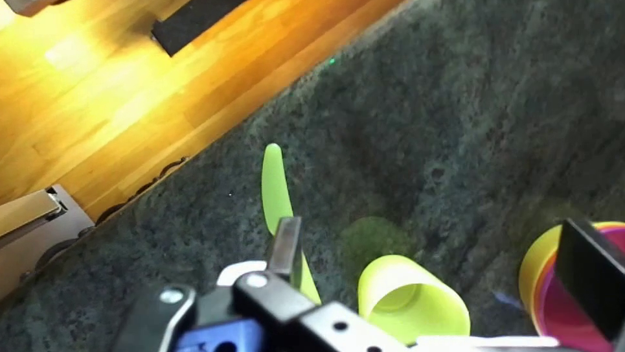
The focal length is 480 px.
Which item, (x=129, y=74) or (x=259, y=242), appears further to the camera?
(x=129, y=74)

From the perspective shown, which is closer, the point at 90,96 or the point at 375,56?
the point at 375,56

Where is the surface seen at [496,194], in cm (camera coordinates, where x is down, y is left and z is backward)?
(1.5, -15.6, -39.3)

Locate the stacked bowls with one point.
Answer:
(535, 275)

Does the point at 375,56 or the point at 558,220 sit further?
the point at 558,220

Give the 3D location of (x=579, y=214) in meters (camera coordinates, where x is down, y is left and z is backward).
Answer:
(0.034, -0.232, -0.401)

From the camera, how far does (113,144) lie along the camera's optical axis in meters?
1.28

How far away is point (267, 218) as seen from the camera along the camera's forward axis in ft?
1.26

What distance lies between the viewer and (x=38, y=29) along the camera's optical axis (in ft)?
3.97

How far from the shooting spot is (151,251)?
38.5 cm

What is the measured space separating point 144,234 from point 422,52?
10.30 inches

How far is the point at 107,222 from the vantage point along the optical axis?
0.39 m

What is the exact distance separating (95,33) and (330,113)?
1049 millimetres

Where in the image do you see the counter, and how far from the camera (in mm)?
(472, 140), 385 mm

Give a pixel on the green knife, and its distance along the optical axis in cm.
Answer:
(274, 187), 38.0 cm

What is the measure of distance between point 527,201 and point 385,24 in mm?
191

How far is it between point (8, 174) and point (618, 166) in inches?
53.89

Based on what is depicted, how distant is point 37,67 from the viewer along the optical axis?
48.25 inches

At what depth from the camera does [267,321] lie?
0.10 m

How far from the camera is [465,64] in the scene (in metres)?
0.37

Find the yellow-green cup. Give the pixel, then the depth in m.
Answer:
[380,281], 0.344 m

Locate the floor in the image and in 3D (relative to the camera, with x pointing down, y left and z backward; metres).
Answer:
(127, 101), at (-0.191, 0.473, -1.257)
